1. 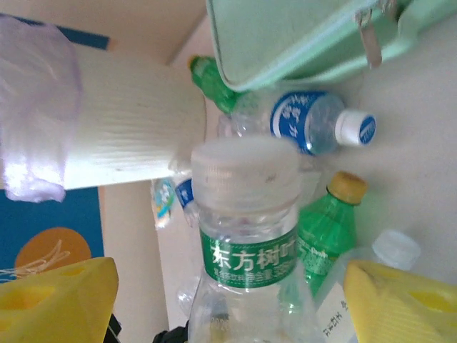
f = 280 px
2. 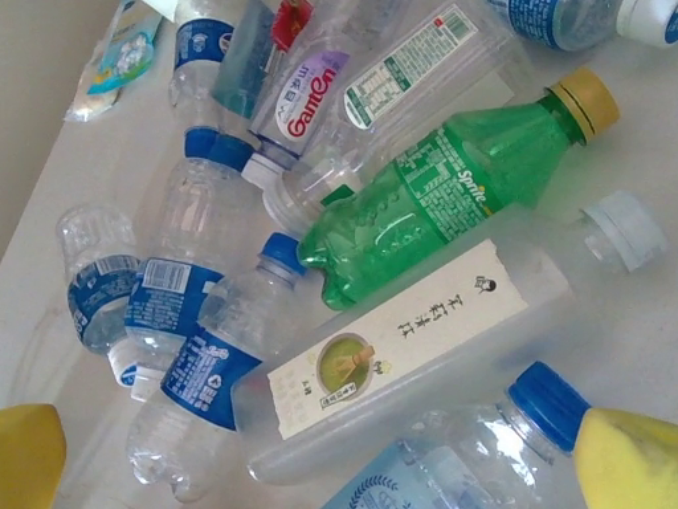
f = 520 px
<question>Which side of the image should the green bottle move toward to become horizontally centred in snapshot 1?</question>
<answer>left</answer>
